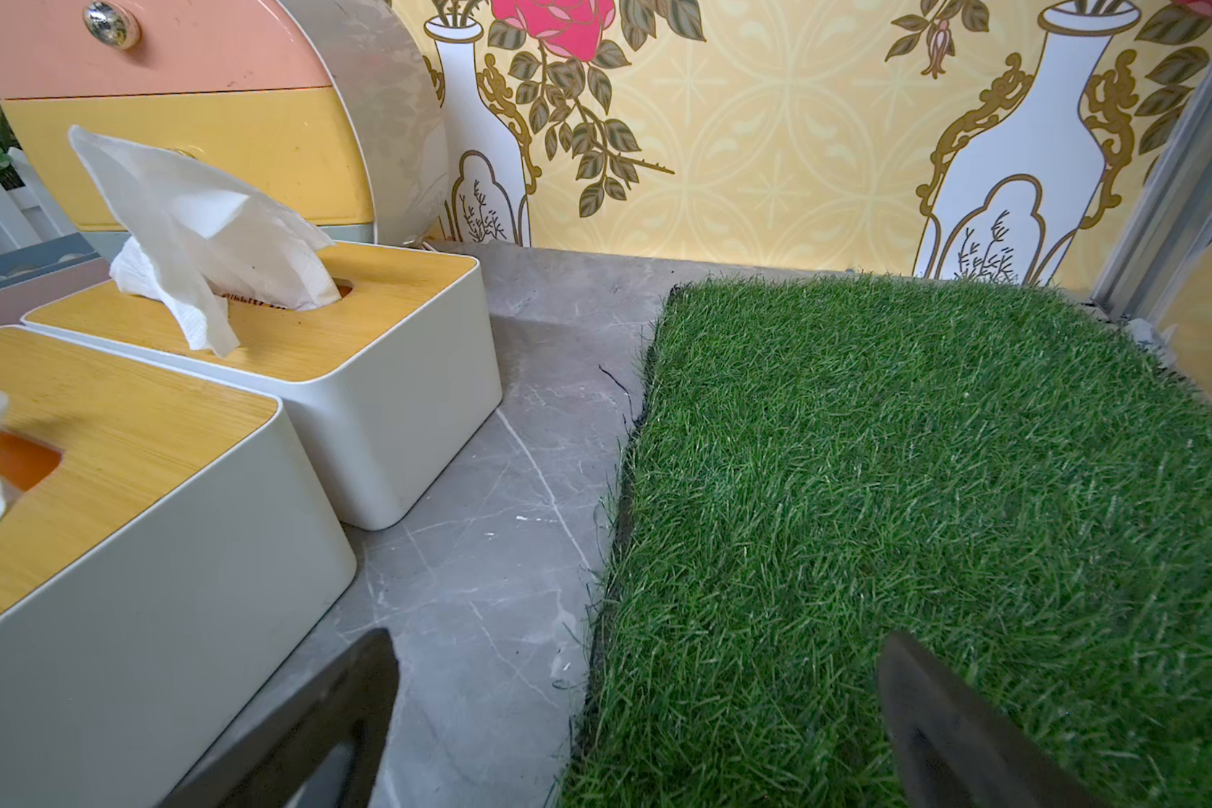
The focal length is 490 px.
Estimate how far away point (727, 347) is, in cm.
36.9
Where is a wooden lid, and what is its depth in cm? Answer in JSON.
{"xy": [137, 423], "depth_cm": 18.9}
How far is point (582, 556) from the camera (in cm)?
24.4
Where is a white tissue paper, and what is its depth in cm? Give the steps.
Pixel: (219, 239)
Opposite edges: (155, 298), (227, 174)
Size in the image = √((227 − 155)² + (298 − 174)²) = 143 px
Actual size ≈ 5.7 cm
Depth = focal length × actual size ÷ size in the image = 490 × 5.7 ÷ 143 = 19.5 cm
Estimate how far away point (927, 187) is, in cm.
46.6
